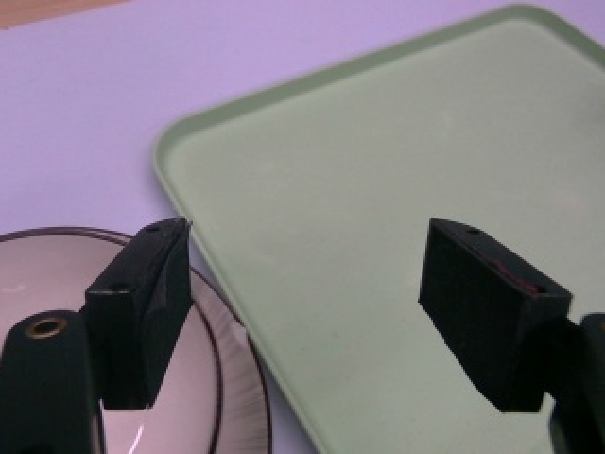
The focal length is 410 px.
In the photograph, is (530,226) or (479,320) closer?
(479,320)

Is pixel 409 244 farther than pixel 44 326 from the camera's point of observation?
Yes

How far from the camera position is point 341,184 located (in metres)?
0.313

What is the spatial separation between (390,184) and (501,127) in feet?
0.380

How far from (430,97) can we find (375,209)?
0.411ft

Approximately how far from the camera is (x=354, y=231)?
29.6 cm

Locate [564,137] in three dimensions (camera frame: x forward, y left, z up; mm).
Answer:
(355, -215, 74)

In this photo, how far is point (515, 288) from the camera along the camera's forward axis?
76 millimetres

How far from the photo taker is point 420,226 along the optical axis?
0.995 ft

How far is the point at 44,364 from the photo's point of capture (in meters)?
0.056

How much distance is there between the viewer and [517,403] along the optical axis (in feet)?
0.260

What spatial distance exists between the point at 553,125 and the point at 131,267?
0.384 metres

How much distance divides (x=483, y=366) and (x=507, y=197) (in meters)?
0.268

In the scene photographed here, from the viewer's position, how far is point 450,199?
1.036ft

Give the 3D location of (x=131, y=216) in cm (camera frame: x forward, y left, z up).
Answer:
(27.4, 11.8, 0.7)

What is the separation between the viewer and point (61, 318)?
6.6 cm

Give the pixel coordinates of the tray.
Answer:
(358, 171)

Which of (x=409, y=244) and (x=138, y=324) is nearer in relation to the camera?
(x=138, y=324)
